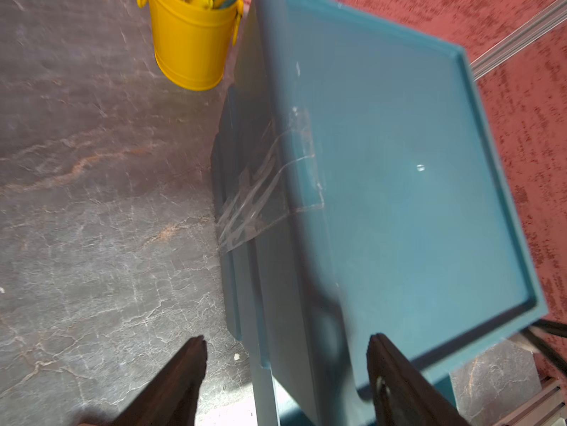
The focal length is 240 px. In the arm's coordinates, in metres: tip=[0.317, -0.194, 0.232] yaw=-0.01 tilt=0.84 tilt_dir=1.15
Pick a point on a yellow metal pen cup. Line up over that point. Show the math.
Yellow metal pen cup: at (194, 31)
Where the gripper would land: (211, 306)
Gap right in the picture ≈ -0.055 m
Gap up in the picture ≈ 0.266 m
Picture right, in the arm's axes = (cos(yaw), sin(yaw)) = (cos(-0.01), sin(-0.01)) = (1.000, -0.010)
Picture up, in the arm's axes = (-sin(yaw), cos(yaw)) = (0.010, 1.000)
Move = gap right · picture right + gap up · picture up = -0.055 · (1.000, -0.010) + 0.266 · (0.010, 1.000) = (-0.052, 0.267) m
Target = tip + move = (0.317, -0.194) + (-0.052, 0.267) = (0.265, 0.073) m
Distance to move = √((-0.052)² + 0.267²) = 0.272 m
Lined up before moving (within 0.02 m)? 0.272 ≥ 0.02, so no
